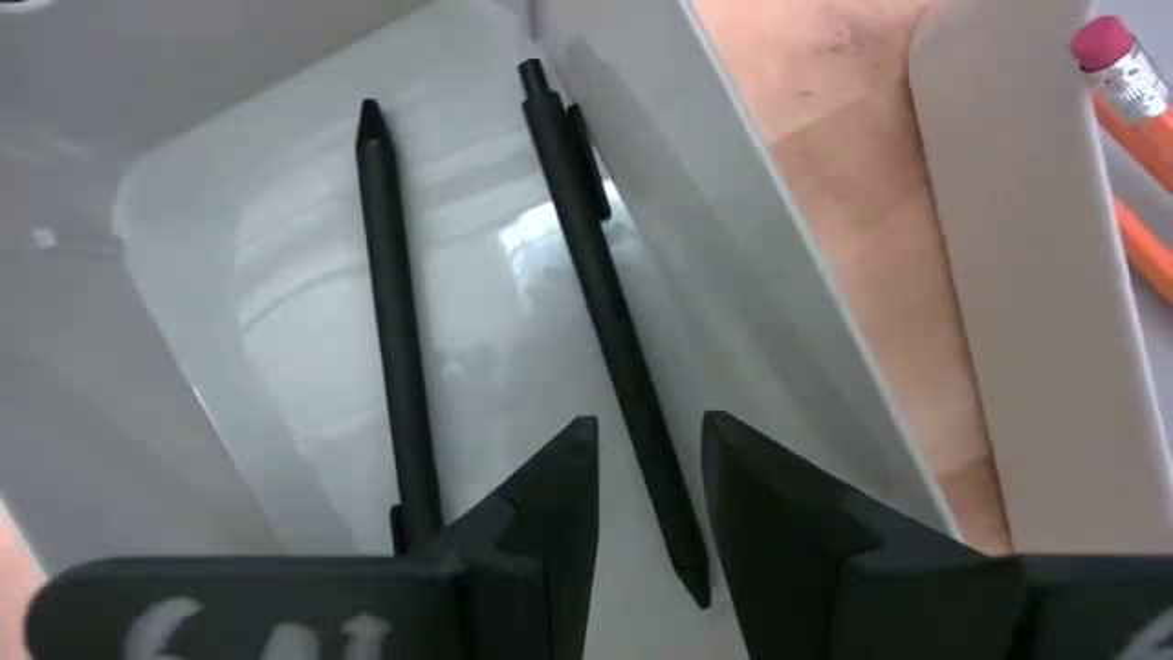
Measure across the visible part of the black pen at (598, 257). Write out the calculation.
Real span ≈ 15.0 cm
Endpoints: (534, 60), (709, 599)
Span in pixels = √((709 − 534)² + (599 − 60)²) = 567 px
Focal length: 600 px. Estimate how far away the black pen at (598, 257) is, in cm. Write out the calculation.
Distance = focal length × real span / span in pixels = 600 × 15.0 / 567 = 15.9 cm
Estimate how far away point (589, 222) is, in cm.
15.2
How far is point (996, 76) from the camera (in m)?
0.123
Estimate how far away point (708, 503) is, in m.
0.100
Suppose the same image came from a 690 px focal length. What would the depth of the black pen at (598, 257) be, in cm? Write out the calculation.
Distance = focal length × real span / span in pixels = 690 × 15.0 / 567 = 18.3 cm
